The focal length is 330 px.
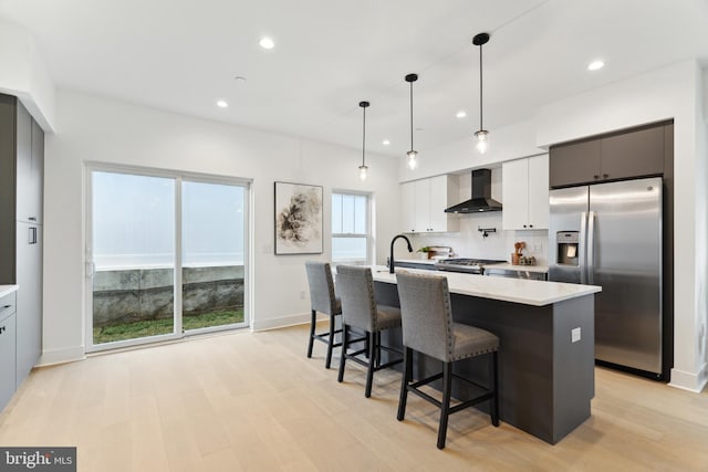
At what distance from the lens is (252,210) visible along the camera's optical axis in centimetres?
455

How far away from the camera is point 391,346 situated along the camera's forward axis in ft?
10.3

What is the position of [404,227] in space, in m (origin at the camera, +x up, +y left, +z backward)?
(0.16, -0.91, -6.07)

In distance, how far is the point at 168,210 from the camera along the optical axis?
161 inches

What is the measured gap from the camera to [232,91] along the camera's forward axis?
134 inches

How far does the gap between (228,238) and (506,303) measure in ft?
11.8

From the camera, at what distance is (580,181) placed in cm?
344

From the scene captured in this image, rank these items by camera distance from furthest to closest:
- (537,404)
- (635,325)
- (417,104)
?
1. (417,104)
2. (635,325)
3. (537,404)

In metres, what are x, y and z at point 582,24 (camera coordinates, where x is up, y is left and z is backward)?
(1.46, -1.58, -2.32)

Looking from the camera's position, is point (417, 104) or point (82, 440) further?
point (417, 104)

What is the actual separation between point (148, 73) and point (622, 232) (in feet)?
15.0

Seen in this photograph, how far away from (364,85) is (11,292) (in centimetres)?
329

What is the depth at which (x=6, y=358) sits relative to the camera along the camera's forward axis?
2352mm

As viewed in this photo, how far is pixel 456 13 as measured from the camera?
2217mm

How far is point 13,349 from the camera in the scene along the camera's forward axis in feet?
8.21

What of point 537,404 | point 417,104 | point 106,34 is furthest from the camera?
point 417,104

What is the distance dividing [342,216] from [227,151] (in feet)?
6.69

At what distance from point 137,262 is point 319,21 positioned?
3.29 m

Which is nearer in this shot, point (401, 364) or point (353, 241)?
point (401, 364)

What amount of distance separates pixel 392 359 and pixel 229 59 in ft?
9.88

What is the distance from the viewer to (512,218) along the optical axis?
4.41 m

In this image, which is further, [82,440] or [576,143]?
[576,143]

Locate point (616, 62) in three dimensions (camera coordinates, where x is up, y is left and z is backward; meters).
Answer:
(1.46, -2.21, -2.81)
